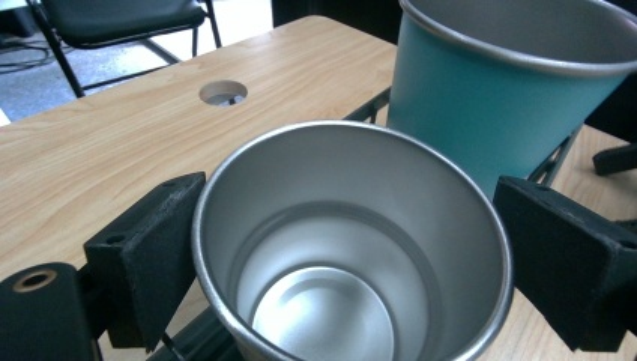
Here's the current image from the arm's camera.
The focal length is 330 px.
(1) Let me know the depth of the teal cup at x=496, y=97. Answer in millimetres. Roughly is fine. Format: JSON
Solution: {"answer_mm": 98}
(2) Estimate depth: the silver cup at x=353, y=248. Answer in millimetres. Roughly is fine. Format: JSON
Solution: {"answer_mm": 124}
(3) Who's closer to the camera, the point at x=522, y=173 or the point at x=161, y=154? Format: JSON
Solution: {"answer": "point at x=522, y=173"}
(4) Depth ordering question: the point at x=356, y=248 in front of the point at x=337, y=77 relative to the camera? Format: JSON
Solution: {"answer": true}
(5) How distant is the silver cup at x=353, y=248 from the teal cup at x=496, y=97? Answer in millimetres. Roughly is fine. Format: JSON
Solution: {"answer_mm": 70}
(6) Tell me the distance between the point at x=534, y=48 and the point at x=356, y=248. Answer in millimetres. Roughly is fine. Format: JSON
Solution: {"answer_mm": 118}
(7) State how much farther from the camera the point at x=39, y=45 is than the point at x=534, y=48. Answer in millimetres. Roughly is fine. Format: JSON
Solution: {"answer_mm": 1398}
